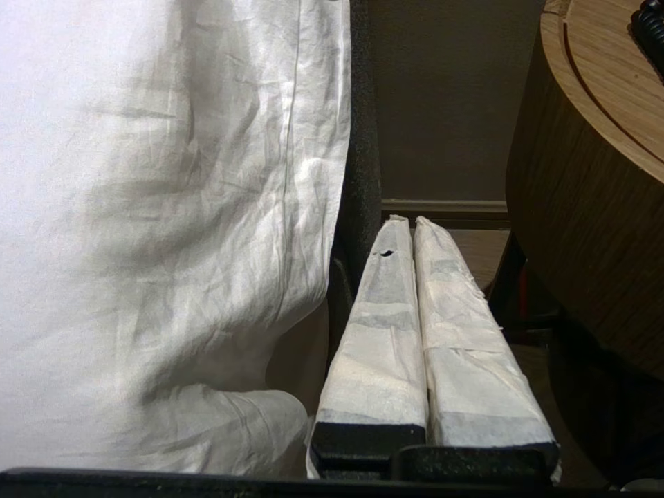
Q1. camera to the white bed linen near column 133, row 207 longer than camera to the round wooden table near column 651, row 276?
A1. Nope

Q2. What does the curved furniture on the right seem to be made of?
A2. It seems to be made of wood.

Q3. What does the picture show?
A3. A gripper with two tape-wrapped fingers points down beside rumpled white fabric, with a curved wooden piece of furniture on the right.

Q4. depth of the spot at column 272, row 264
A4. 24.0 cm

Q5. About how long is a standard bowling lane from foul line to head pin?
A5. It is about 18 metres, or 60 feet, long.

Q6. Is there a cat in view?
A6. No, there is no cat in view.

